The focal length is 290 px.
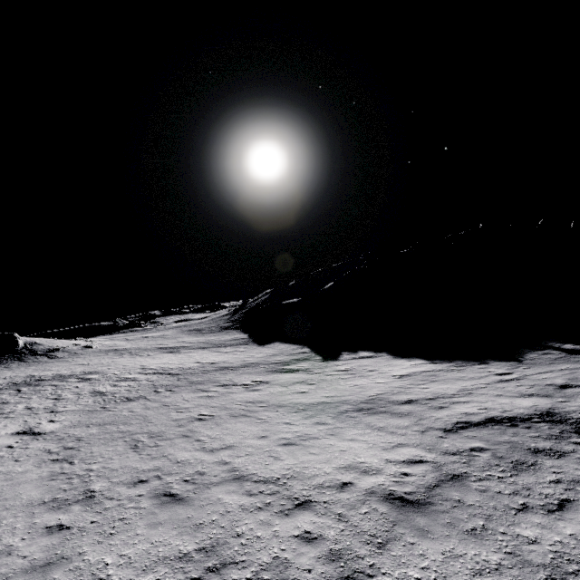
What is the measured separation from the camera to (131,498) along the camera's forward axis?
7.71 meters

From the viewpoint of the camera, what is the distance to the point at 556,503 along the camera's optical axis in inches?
255

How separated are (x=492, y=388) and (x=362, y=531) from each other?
412 inches

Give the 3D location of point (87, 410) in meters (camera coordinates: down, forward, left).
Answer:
(6.38, 15.41, 10.77)

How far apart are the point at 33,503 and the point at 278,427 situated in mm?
7560

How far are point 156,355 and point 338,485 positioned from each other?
1207 inches

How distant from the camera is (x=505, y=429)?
32.0 feet

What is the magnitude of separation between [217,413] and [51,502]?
22.2 ft

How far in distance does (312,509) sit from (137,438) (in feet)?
26.6

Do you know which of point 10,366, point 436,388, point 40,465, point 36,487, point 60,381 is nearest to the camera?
point 36,487

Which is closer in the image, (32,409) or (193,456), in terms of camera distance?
(193,456)

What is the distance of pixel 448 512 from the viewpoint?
650cm

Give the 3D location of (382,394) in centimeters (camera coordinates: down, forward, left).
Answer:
(514, 1425, -456)

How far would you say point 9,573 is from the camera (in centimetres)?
565

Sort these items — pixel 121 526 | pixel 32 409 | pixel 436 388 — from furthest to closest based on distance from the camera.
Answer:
pixel 32 409, pixel 436 388, pixel 121 526

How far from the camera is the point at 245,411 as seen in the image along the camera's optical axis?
45.4 ft

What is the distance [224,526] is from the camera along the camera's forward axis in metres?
6.53

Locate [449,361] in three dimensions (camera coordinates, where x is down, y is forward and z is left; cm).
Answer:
(446, 1817, -1002)

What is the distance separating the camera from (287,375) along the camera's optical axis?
20172 millimetres

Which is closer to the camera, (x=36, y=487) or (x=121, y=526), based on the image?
(x=121, y=526)

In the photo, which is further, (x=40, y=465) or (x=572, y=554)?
(x=40, y=465)

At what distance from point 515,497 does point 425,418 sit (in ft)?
14.9

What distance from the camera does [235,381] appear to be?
19672 mm
